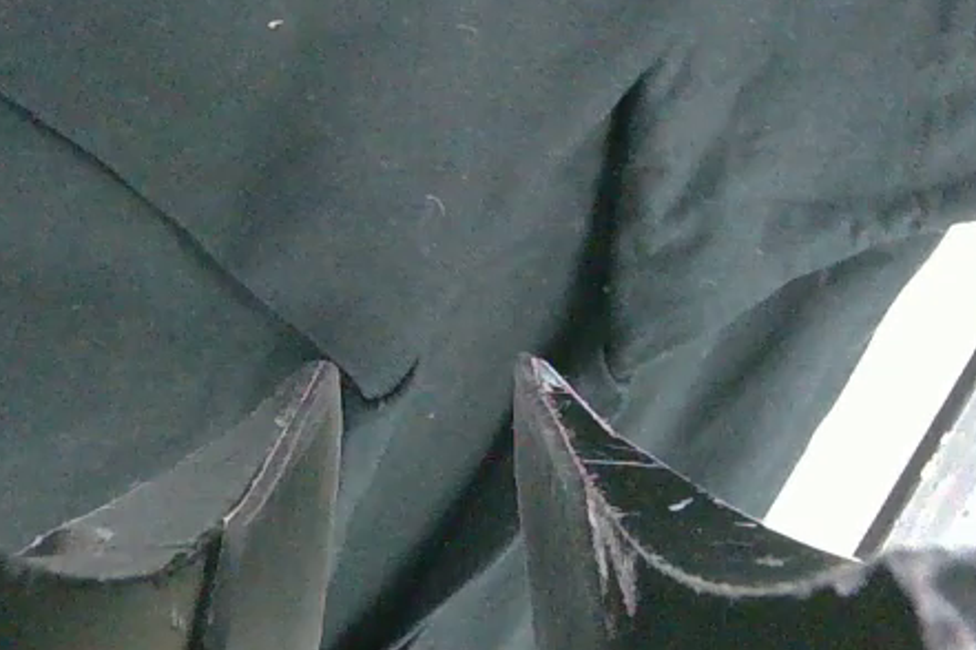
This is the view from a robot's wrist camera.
**Is the arm lined up on the black fabric located at (414, 65), give or take 0.044 m?**
yep

**How far in front of the end effector tip, along its axis, is the black fabric located at (414, 65) in metres?**
0.055 m

